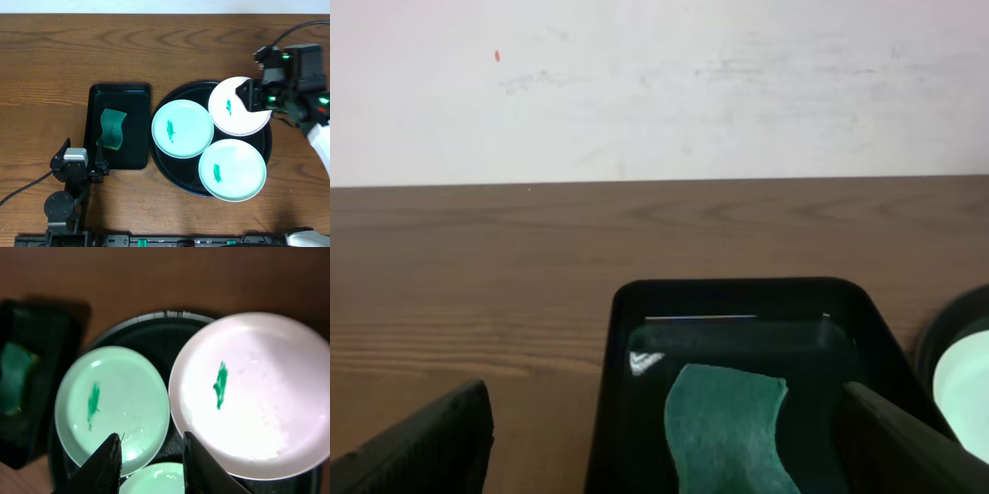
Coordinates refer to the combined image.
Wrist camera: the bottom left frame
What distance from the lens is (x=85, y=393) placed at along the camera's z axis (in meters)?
0.346

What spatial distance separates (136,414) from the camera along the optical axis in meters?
0.322

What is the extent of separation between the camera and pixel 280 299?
30.3cm

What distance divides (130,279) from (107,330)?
3.72 inches

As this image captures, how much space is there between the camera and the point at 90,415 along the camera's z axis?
34.0cm

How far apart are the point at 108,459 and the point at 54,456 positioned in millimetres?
329

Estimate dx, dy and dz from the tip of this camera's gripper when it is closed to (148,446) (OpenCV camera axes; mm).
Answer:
(-16, 71, 215)

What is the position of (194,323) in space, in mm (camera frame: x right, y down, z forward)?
(40, -64, 309)

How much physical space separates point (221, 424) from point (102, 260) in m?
0.338

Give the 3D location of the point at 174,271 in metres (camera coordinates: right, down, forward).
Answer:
(0.014, -0.155, 0.348)

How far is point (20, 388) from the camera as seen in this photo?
0.369 meters

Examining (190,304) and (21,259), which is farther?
(21,259)

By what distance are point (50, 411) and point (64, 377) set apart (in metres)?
0.060

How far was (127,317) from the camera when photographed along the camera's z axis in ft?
1.175

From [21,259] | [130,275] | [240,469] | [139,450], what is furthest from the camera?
[21,259]

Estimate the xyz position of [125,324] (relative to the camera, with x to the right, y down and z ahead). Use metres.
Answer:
(-0.060, -0.069, 0.332)

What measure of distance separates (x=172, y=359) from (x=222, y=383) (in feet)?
0.258

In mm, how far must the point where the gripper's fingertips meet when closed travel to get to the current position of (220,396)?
208

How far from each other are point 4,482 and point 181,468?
0.330m

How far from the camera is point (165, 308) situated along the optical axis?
34.3cm

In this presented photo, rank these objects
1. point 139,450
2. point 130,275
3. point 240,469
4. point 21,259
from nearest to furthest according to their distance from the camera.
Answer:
point 240,469 → point 139,450 → point 130,275 → point 21,259

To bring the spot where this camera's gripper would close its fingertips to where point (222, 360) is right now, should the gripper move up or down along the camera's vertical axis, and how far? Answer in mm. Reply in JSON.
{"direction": "up", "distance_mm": 47}

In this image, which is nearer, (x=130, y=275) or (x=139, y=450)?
(x=139, y=450)

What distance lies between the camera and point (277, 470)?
24.8 cm

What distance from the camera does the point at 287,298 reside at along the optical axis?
0.300 meters

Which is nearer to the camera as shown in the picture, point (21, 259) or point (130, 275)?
point (130, 275)

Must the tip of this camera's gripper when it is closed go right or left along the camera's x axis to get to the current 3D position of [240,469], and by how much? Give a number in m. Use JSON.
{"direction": "right", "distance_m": 0.094}
